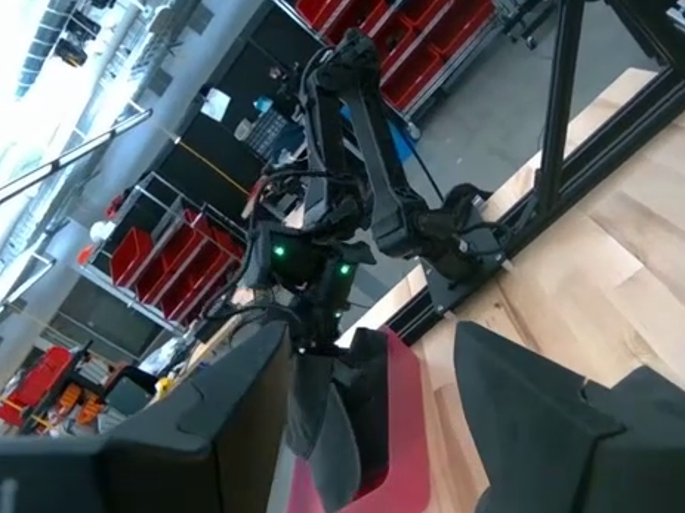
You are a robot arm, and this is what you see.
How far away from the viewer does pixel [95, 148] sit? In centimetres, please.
467.9 cm.

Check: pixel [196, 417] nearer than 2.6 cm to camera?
No.

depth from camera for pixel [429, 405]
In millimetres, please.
604 mm.

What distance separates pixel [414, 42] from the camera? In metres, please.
4.265 m.

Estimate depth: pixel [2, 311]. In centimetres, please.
461.1 cm.

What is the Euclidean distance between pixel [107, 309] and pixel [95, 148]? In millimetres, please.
1631 mm.

